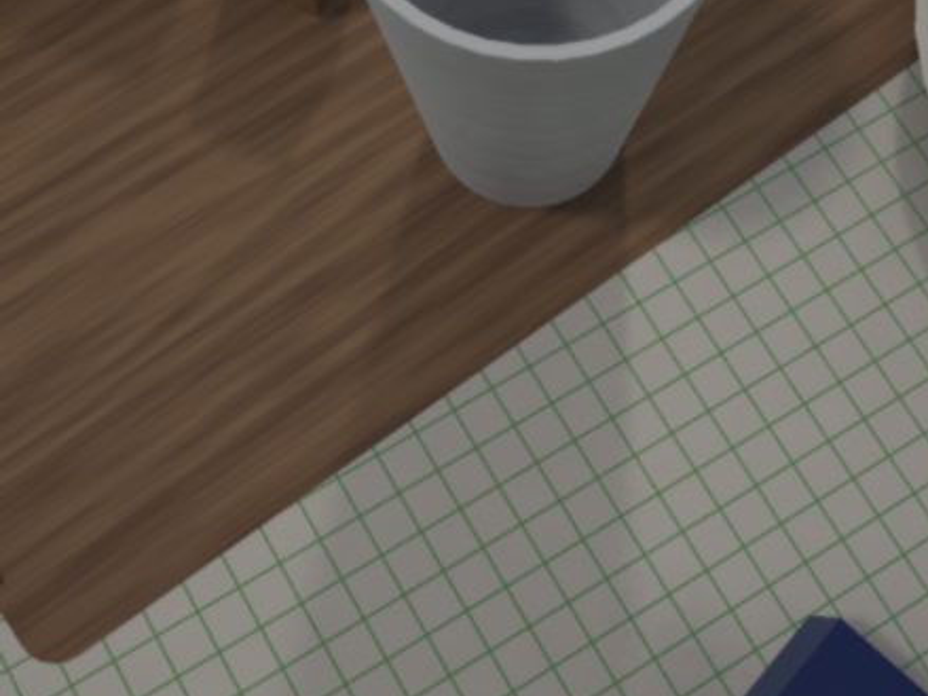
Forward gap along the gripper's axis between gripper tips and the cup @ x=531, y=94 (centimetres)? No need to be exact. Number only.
13
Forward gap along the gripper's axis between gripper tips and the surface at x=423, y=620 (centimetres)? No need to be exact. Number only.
13
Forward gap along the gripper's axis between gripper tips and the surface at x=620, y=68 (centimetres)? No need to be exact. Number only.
13
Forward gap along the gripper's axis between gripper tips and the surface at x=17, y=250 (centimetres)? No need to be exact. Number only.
19
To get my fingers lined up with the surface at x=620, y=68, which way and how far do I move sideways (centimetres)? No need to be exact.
2 right
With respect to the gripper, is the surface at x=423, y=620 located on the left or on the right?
left
